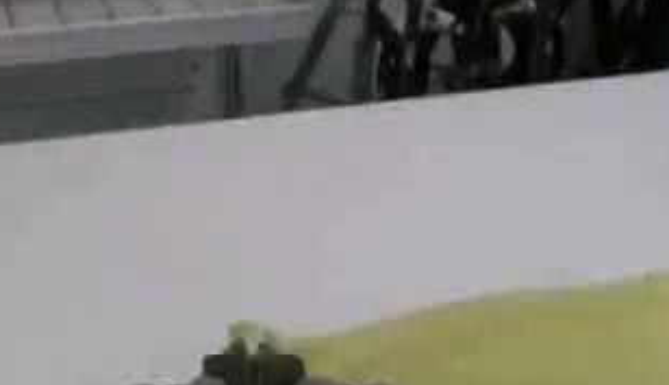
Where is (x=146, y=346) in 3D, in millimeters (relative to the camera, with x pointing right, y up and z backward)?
(-71, -58, -263)

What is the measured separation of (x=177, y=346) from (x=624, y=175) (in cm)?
25.5

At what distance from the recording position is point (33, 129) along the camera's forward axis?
111.6cm

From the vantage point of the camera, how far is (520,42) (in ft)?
3.987

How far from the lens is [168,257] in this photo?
31.0cm

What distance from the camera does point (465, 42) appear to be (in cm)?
109.8

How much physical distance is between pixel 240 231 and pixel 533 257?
12.9 cm

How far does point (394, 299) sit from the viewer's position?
0.301 metres

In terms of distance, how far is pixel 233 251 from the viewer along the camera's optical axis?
31.9cm

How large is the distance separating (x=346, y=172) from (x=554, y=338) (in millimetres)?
136

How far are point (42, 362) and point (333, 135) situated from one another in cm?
21.8

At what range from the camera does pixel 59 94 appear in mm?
1109

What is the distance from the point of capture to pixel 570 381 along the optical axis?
27.1 cm

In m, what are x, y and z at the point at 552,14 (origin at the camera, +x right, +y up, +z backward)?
(0.340, 0.286, -1.221)

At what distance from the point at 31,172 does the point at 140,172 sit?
0.059 metres

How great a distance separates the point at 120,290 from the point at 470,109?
253 mm

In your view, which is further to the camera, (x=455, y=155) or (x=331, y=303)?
(x=455, y=155)

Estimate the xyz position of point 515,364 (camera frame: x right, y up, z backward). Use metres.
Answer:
(0.064, -0.062, -0.276)

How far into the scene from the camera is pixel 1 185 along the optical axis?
0.348 metres
